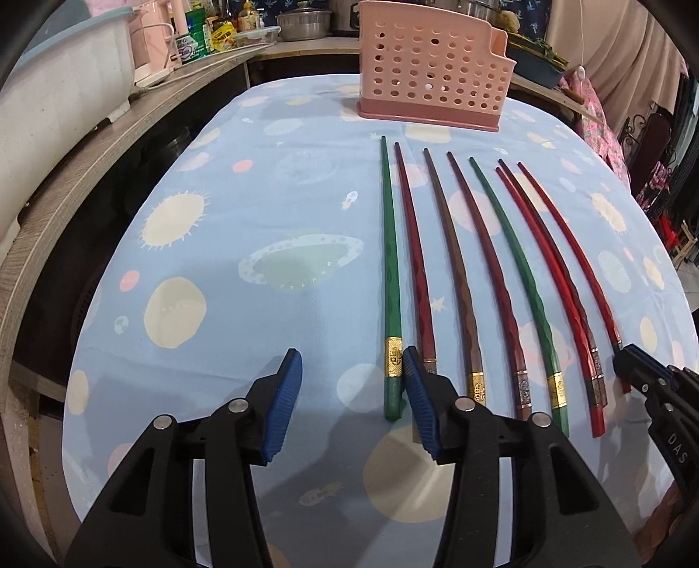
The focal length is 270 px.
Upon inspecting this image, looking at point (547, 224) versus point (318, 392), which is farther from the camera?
point (547, 224)

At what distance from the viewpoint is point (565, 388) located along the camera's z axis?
0.111m

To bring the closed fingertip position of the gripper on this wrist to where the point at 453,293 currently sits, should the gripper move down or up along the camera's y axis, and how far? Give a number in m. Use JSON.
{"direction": "up", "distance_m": 0.029}

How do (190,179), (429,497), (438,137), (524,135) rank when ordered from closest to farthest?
(429,497)
(190,179)
(438,137)
(524,135)

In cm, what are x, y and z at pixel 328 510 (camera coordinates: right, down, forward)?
(-1.0, 10.1, 8.7)

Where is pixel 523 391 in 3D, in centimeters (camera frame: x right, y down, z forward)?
(9.0, 5.6, 11.1)

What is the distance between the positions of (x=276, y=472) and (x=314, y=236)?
5.37 inches

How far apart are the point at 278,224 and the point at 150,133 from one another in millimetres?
468

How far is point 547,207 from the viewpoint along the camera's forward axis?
0.192m

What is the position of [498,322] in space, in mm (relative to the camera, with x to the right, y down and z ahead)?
(84, 22, 135)

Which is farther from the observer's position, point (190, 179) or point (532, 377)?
point (190, 179)

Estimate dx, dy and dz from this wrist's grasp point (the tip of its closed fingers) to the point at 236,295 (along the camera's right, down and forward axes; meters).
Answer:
(-0.066, -0.028, 0.015)

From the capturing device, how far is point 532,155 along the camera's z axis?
24.4 cm

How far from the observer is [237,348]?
12.9 centimetres

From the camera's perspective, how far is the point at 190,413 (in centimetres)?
10.8

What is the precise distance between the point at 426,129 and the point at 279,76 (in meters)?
0.612

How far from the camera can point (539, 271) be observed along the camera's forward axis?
154 mm

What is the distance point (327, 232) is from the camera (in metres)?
0.170

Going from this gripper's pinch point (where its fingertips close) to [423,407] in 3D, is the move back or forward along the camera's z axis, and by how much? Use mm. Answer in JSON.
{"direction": "back", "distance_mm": 49}

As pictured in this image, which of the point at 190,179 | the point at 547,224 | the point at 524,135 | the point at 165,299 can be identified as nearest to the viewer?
the point at 165,299

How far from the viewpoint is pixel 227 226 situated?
17.4cm

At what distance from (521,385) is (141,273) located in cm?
25.4

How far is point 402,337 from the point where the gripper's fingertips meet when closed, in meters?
0.027

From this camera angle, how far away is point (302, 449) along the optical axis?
0.339ft

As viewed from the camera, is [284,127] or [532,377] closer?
[532,377]

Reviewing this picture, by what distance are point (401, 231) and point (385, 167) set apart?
2.84 inches

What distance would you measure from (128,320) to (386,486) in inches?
7.18
